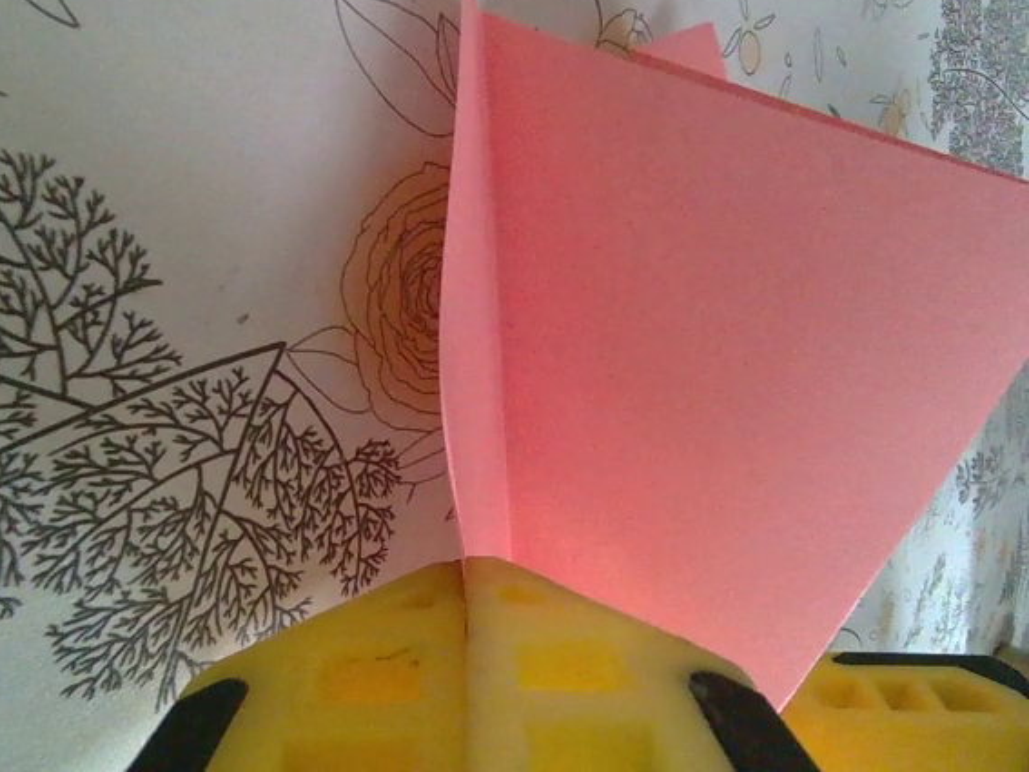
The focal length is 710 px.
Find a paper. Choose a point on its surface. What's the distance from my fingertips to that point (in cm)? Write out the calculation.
Where the fingertips would meet: at (468, 596), depth ≈ 9.4 cm
Paper: at (748, 336), depth ≈ 10.8 cm
Forward = object depth - fingertip depth = 10.8 - 9.4 = 1.4 cm
Right of the fingertips ≈ 4.3 cm
Down from the fingertips ≈ -3.4 cm
Total distance = sqrt(forward^2 + right^2 + down^2) = sqrt(1.4^2 + 4.3^2 + (-3.4)^2) = 5.7 cm
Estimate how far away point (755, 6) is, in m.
0.16
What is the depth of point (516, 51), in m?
0.10
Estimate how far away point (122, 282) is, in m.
0.08
